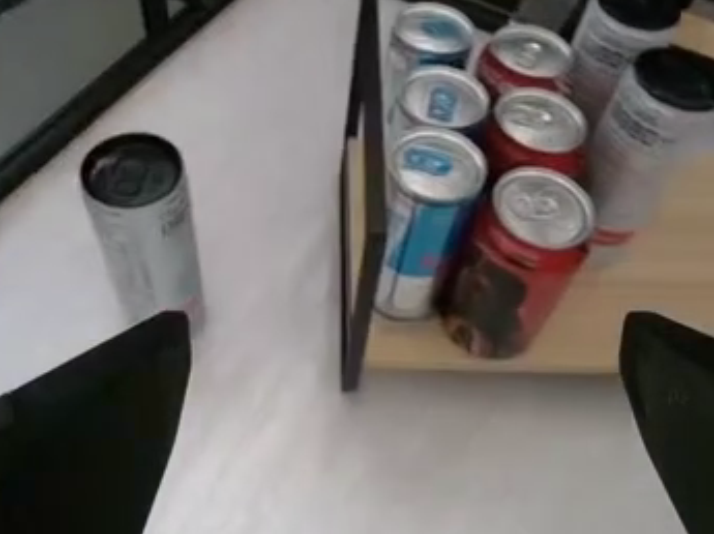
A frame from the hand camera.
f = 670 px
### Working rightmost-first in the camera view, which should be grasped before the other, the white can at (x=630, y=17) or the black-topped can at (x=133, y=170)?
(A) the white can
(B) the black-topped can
(A)

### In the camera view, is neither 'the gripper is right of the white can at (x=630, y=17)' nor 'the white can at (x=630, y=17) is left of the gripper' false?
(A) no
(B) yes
(A)

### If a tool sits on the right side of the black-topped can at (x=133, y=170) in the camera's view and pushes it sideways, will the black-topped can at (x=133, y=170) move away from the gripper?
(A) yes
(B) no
(A)

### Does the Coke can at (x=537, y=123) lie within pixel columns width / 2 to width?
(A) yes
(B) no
(A)

